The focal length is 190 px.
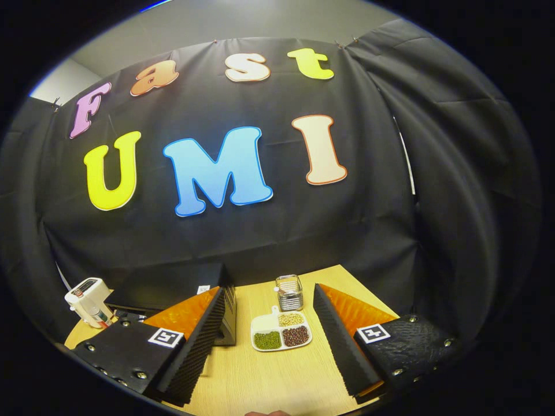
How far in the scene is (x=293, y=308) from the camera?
48.1cm

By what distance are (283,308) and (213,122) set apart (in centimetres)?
77.4

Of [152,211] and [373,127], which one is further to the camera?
[373,127]

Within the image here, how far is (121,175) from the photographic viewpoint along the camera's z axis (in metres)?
0.514

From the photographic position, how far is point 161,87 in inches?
20.59

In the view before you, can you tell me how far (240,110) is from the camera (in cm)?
62.6

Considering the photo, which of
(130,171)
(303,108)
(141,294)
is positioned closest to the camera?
(141,294)

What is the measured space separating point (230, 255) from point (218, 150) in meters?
0.443

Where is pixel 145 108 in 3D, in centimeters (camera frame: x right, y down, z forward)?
(-54.1, -48.5, 51.8)

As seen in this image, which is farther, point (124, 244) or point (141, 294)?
point (124, 244)

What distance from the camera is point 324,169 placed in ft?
2.313

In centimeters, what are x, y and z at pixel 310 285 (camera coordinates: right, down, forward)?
(12.6, 32.3, 62.7)

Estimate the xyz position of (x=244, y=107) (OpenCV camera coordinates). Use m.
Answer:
(-0.124, -0.457, 0.629)

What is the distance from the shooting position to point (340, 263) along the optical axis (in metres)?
0.757

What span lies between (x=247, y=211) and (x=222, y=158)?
0.235 m

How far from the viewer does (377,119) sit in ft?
2.429

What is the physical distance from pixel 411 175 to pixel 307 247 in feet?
2.287

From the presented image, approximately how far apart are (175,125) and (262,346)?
34.31 inches

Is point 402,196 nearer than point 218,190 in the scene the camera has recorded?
No

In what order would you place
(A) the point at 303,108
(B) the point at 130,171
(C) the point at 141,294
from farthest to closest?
(A) the point at 303,108 > (B) the point at 130,171 > (C) the point at 141,294

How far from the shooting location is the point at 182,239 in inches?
24.17

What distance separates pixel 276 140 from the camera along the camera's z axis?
66.2 centimetres

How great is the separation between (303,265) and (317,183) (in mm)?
376
